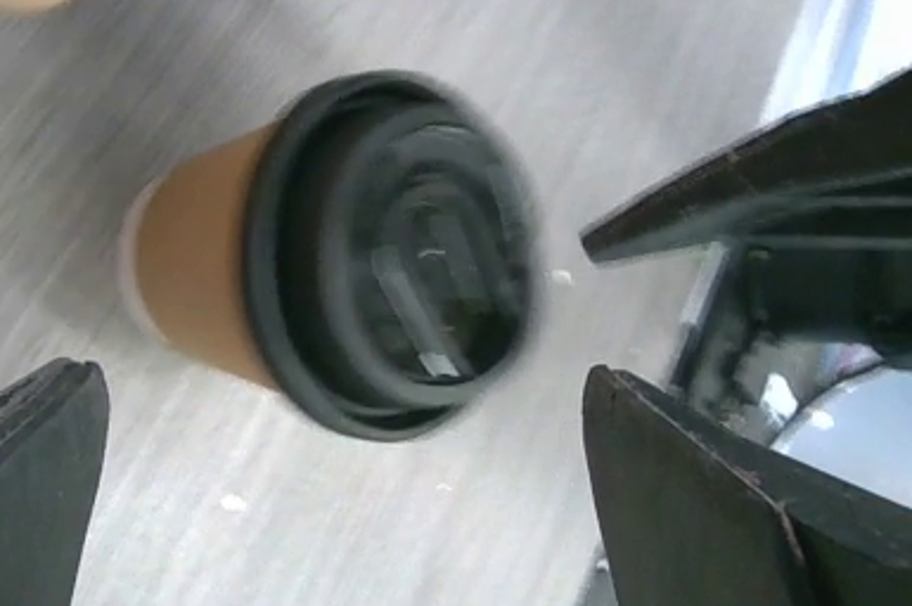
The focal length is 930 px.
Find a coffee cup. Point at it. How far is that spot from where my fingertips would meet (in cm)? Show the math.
Where the fingertips would meet: pixel (341, 379), depth ≈ 14.9 cm
Coffee cup: pixel (337, 259), depth ≈ 19.5 cm
Forward = object depth − fingertip depth = 19.5 − 14.9 = 4.6 cm
Right of the fingertips ≈ -0.2 cm
Down from the fingertips ≈ -2.0 cm
Distance = √(forward² + right² + down²) = √(4.6² + (-0.2)² + (-2.0)²) = 5.0 cm
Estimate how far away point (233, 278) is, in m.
0.204
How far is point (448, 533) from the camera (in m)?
0.364
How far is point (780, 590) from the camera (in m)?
0.081
